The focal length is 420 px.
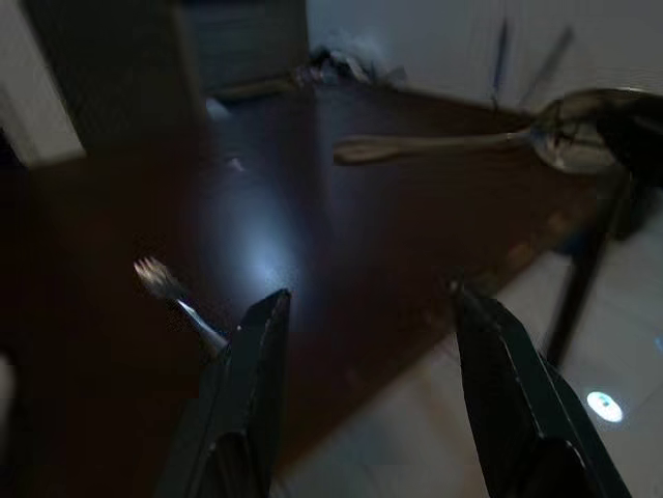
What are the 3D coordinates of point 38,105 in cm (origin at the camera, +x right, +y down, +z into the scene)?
(-60.2, -29.1, 84.3)

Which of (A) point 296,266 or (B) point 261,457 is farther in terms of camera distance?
(A) point 296,266

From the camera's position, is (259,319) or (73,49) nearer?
(259,319)

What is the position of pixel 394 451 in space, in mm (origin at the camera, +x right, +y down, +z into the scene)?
(115, 405, 838)

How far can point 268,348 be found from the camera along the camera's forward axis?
8.6 centimetres

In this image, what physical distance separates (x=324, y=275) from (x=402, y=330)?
84mm

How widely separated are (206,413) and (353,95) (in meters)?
0.905

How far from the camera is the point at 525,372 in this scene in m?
0.076

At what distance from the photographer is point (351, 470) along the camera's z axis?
0.819m

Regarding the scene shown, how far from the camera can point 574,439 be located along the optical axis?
6.5 cm

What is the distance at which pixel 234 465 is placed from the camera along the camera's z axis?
6.9cm

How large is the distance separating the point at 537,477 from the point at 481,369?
23mm

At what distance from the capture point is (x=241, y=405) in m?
0.071

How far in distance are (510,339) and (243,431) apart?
0.173ft

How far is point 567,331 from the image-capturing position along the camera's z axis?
746 millimetres

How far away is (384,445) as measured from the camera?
844 mm

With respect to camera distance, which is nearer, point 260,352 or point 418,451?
point 260,352
